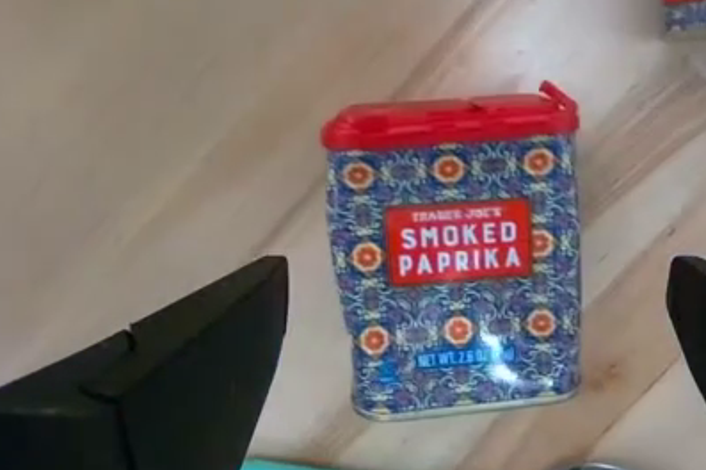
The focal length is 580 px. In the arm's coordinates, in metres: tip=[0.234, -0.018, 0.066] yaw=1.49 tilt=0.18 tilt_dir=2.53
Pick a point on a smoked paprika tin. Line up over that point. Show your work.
Smoked paprika tin: at (450, 175)
Going straight down, the gripper lands at: (455, 222)
Gap right in the image ≈ -0.001 m
Gap up in the image ≈ 0.013 m
Image right, in the arm's axes = (cos(yaw), sin(yaw)) = (cos(1.49), sin(1.49)) = (0.081, 0.997)
Image up, in the arm's axes = (-sin(yaw), cos(yaw)) = (-0.997, 0.081)
Move = gap right × image right + gap up × image up = -0.001 × (0.081, 0.997) + 0.013 × (-0.997, 0.081) = (-0.013, 0.000) m
Goal = tip + move = (0.234, -0.018) + (-0.013, 0.000) = (0.221, -0.018) m
Length of the move = √((-0.013)² + 0.000²) = 0.013 m
Lined up to begin with (within 0.02 m)? 0.013 < 0.02, so yes
